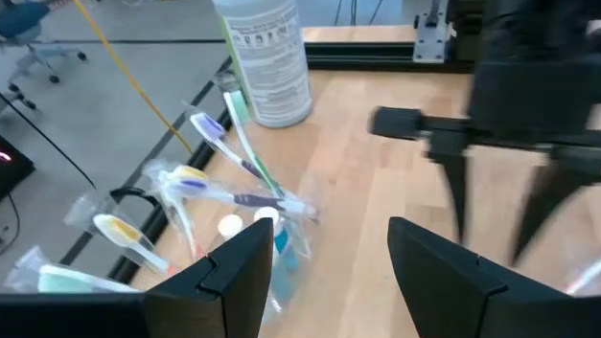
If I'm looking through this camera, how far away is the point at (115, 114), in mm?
2217
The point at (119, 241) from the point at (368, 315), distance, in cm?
22.8
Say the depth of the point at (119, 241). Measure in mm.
201
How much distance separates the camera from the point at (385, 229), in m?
0.355
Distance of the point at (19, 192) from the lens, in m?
1.817
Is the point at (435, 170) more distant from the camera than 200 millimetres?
Yes.
